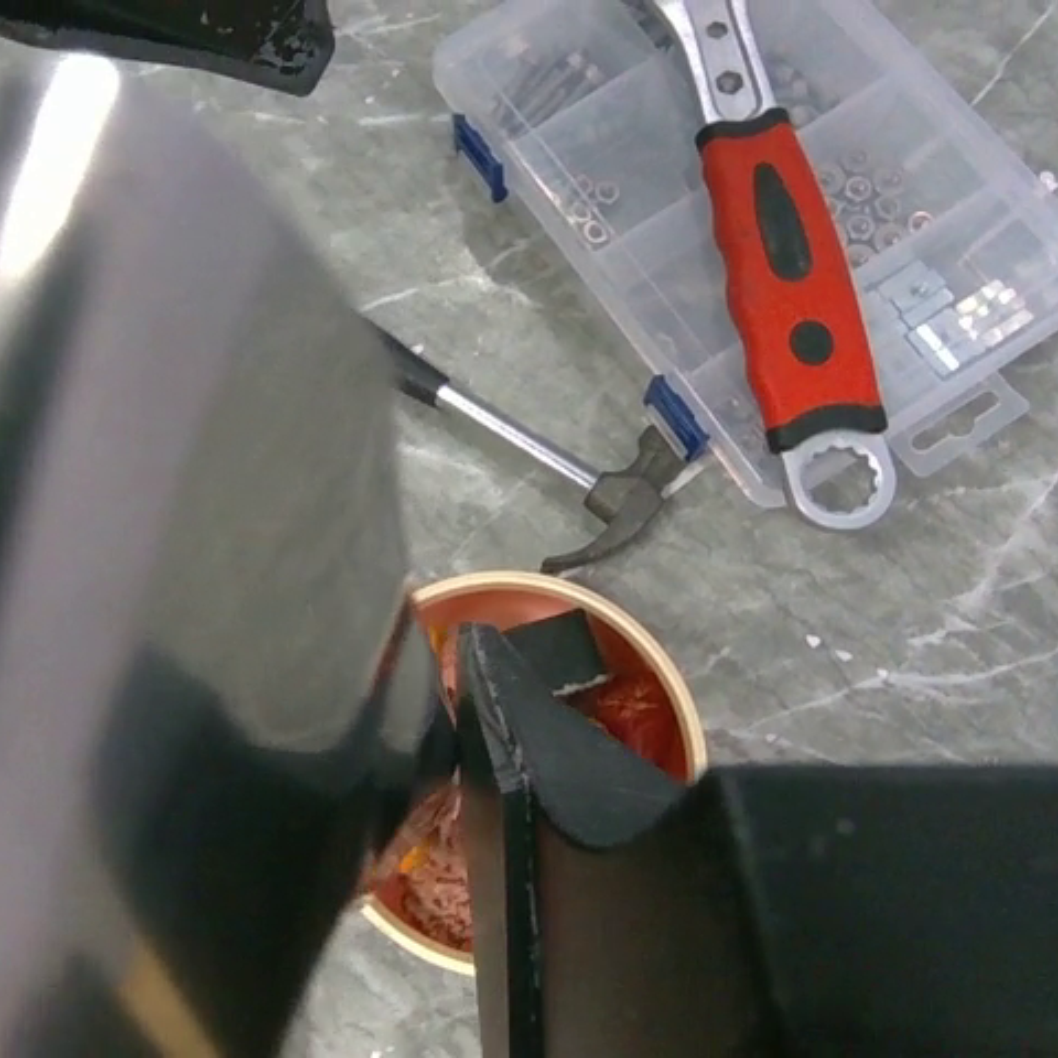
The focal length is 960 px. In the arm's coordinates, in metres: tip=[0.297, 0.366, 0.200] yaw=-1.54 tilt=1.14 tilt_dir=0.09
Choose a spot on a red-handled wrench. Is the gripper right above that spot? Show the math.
Red-handled wrench: at (794, 303)
Where the gripper would land: (467, 720)
Error right in the picture ≈ 0.105 m
Error up in the picture ≈ 0.117 m
Picture right, in the arm's axes = (cos(yaw), sin(yaw)) = (cos(-1.54), sin(-1.54)) = (0.031, -1.000)
Picture up, in the arm's axes = (-sin(yaw), cos(yaw)) = (1.000, 0.031)
Move = error right * picture right + error up * picture up = 0.105 * (0.031, -1.000) + 0.117 * (1.000, 0.031) = (0.120, -0.101) m
New position = tip + move = (0.297, 0.366) + (0.120, -0.101) = (0.417, 0.265) m
Distance to move = sqrt(0.120^2 + (-0.101)^2) = 0.157 m
Lined up (within 0.02 m)? 0.157 >= 0.02, so no
